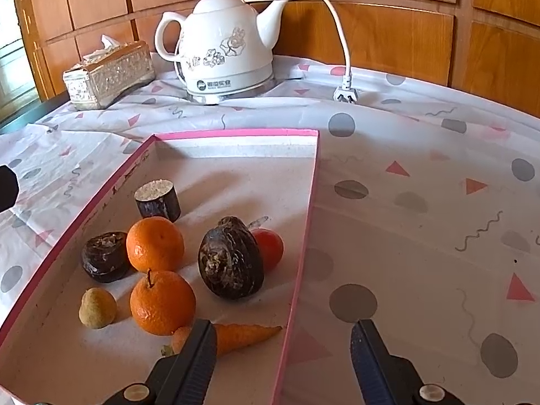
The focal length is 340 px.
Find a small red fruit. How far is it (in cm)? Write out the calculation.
Position in the image: (271, 247)
Opposite edges: (264, 228), (277, 265)
Size in pixels = sqrt((277 - 264)^2 + (265 - 228)^2) = 39 px
Real size ≈ 2.5 cm
Depth = focal length * real size / size in pixels = 340 * 2.5 / 39 = 21.8 cm
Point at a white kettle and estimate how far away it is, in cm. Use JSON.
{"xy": [230, 50], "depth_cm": 43.2}
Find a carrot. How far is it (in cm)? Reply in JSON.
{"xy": [244, 336], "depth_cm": 17.9}
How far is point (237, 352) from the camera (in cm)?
18.2
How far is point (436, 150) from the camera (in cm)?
33.8
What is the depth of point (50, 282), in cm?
21.1
